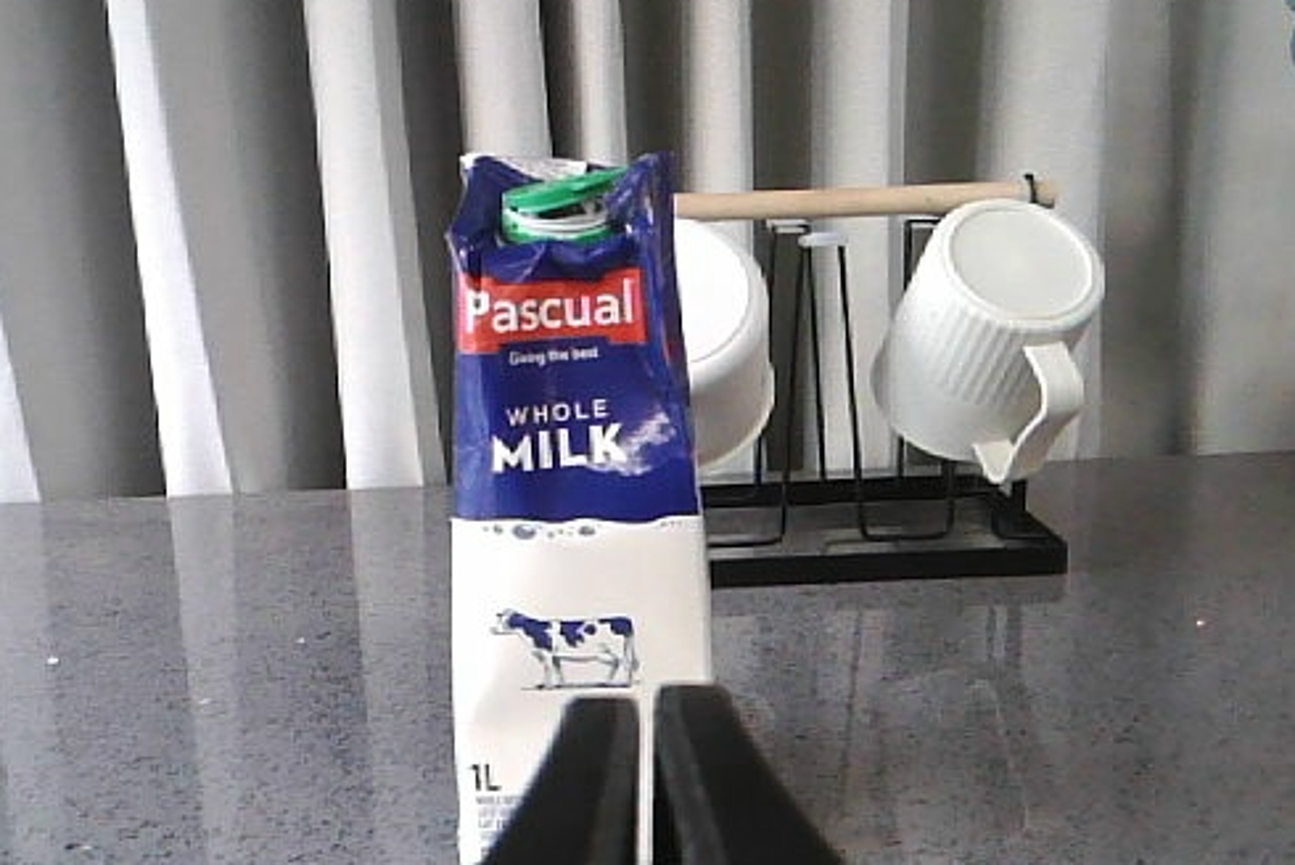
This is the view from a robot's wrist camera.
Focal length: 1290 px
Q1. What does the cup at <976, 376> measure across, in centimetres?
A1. 8.3 centimetres

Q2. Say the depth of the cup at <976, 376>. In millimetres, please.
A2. 557 millimetres

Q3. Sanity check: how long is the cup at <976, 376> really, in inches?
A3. 4.6 inches

